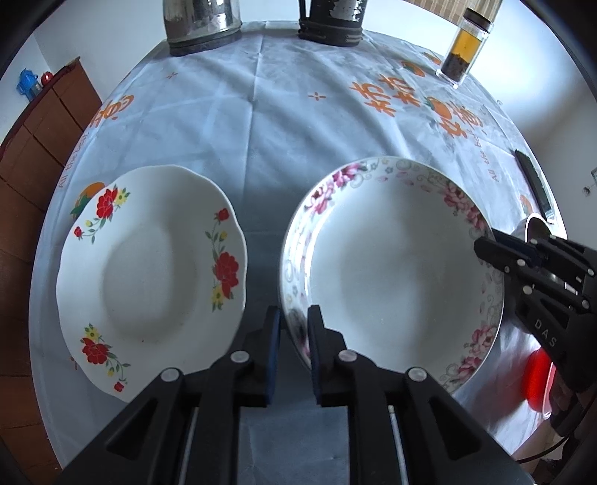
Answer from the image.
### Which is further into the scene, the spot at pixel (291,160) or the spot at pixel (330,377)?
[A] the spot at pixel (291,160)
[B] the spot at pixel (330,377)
A

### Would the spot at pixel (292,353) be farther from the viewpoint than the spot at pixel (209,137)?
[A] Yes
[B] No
B

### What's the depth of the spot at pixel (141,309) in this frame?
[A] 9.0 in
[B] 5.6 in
B

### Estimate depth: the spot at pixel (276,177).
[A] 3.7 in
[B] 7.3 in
B

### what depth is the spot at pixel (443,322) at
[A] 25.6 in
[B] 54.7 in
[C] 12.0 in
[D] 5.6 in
D

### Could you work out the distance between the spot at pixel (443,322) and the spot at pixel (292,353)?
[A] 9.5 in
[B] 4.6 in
B

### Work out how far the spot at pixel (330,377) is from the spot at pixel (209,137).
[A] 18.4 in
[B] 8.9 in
B

